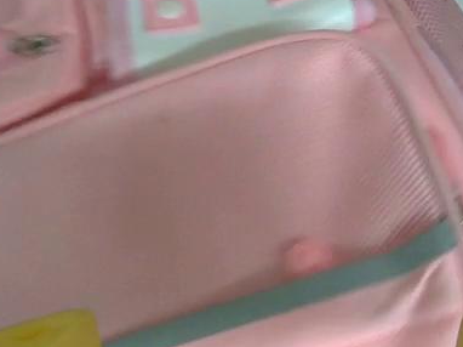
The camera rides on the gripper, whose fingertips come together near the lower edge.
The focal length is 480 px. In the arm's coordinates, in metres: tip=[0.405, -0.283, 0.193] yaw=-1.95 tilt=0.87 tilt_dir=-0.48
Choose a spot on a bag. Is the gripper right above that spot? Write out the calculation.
Bag: at (189, 114)
Spot straight below the gripper: (253, 345)
Error right in the picture ≈ -0.026 m
Error up in the picture ≈ 0.085 m
Picture right, in the arm's axes = (cos(yaw), sin(yaw)) = (cos(-1.95), sin(-1.95)) = (-0.370, -0.929)
Picture up, in the arm's axes = (-sin(yaw), cos(yaw)) = (0.929, -0.370)
Move = error right · picture right + error up · picture up = -0.026 · (-0.370, -0.929) + 0.085 · (0.929, -0.370) = (0.089, -0.007) m
Target = tip + move = (0.405, -0.283) + (0.089, -0.007) = (0.494, -0.290) m
Length of the move = √(0.089² + (-0.007)²) = 0.089 m
Lined up (within 0.02 m)? 0.089 ≥ 0.02, so no
